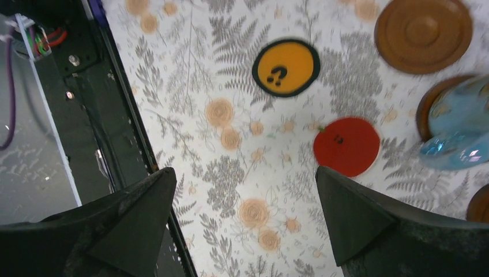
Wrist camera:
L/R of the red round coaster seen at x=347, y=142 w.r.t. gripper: right
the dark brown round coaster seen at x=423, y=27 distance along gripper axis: 0.23 m
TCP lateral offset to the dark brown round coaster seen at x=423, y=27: right by 0.22 m
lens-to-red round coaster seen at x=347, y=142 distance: 0.33 m
